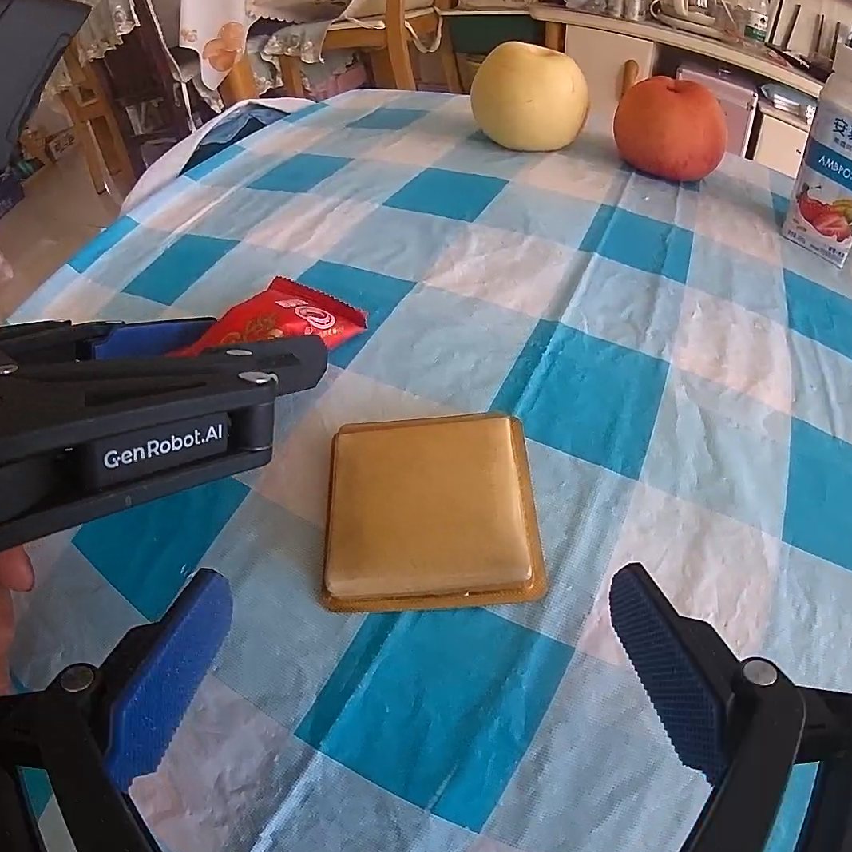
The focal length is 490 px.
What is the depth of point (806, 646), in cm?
11.0
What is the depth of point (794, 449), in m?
0.15
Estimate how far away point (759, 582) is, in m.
0.12
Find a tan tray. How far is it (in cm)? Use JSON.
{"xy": [432, 508], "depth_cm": 14.2}
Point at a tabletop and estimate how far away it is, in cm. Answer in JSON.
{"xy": [702, 404], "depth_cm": 16.6}
